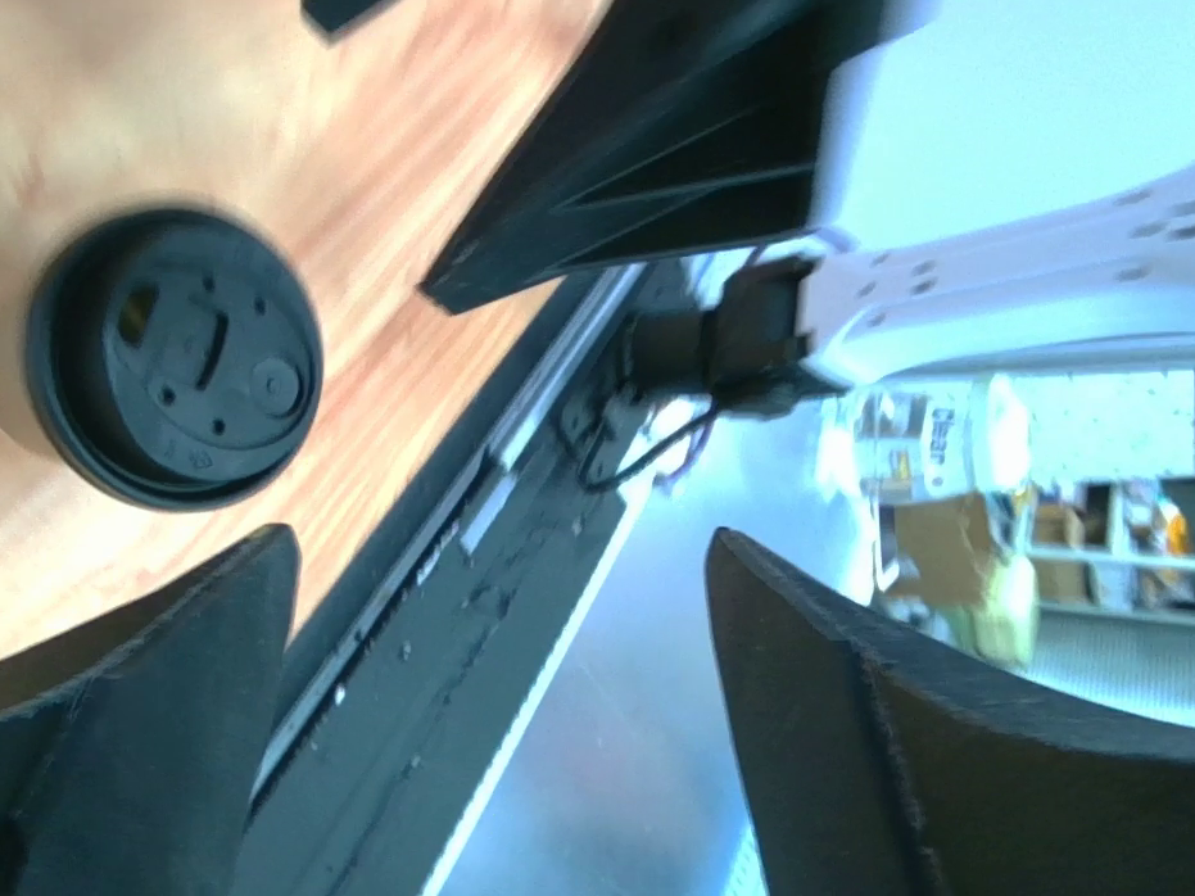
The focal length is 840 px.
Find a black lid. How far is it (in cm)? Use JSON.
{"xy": [170, 335], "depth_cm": 22.4}
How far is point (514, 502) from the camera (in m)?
0.492
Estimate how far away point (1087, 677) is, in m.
3.764
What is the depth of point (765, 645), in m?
0.114
